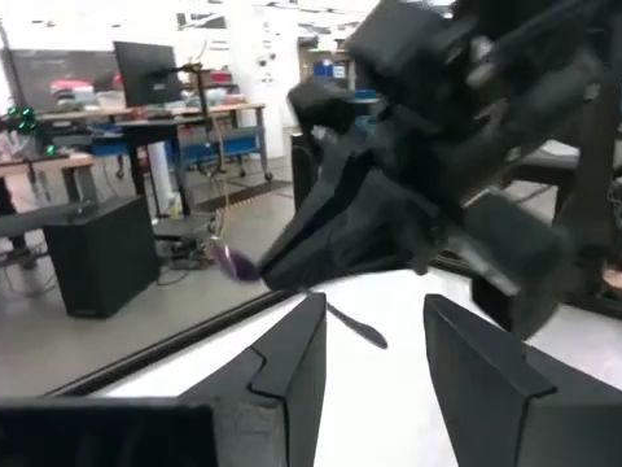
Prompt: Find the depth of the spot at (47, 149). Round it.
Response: 279 cm.

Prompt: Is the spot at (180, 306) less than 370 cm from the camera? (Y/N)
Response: Y.

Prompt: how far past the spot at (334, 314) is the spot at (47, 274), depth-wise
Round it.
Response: 240 cm.

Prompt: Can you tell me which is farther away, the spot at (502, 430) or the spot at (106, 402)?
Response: The spot at (502, 430).

